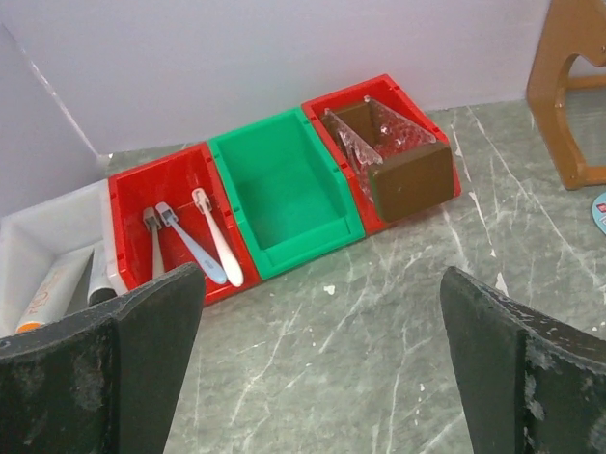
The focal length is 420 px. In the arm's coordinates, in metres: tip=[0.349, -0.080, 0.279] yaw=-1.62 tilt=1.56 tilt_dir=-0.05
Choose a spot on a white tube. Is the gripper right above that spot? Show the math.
White tube: pixel (50, 302)
Where the gripper would land: (364, 438)
Gap right in the picture ~ -0.308 m
Gap up in the picture ~ 0.116 m
Picture right, in the arm's axes = (cos(yaw), sin(yaw)) = (cos(-1.62), sin(-1.62)) = (-0.049, -0.999)
Picture up, in the arm's axes = (-sin(yaw), cos(yaw)) = (0.999, -0.049)
Move = gap right * picture right + gap up * picture up = -0.308 * (-0.049, -0.999) + 0.116 * (0.999, -0.049) = (0.131, 0.302) m
New position = tip + move = (0.349, -0.080) + (0.131, 0.302) = (0.480, 0.222) m
Length of the move = sqrt(0.131**2 + 0.302**2) = 0.329 m
Lined up (within 0.02 m)? 0.329 >= 0.02, so no
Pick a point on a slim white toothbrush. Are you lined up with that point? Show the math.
Slim white toothbrush: pixel (150, 215)
Where the gripper would land: (364, 438)
Gap right in the picture ~ -0.250 m
Gap up in the picture ~ 0.243 m
Picture right, in the arm's axes = (cos(yaw), sin(yaw)) = (cos(-1.62), sin(-1.62)) = (-0.049, -0.999)
Picture up, in the arm's axes = (-sin(yaw), cos(yaw)) = (0.999, -0.049)
Move = gap right * picture right + gap up * picture up = -0.250 * (-0.049, -0.999) + 0.243 * (0.999, -0.049) = (0.255, 0.238) m
New position = tip + move = (0.349, -0.080) + (0.255, 0.238) = (0.604, 0.158) m
Length of the move = sqrt(0.255**2 + 0.238**2) = 0.349 m
Lined up (within 0.02 m)? 0.349 >= 0.02, so no
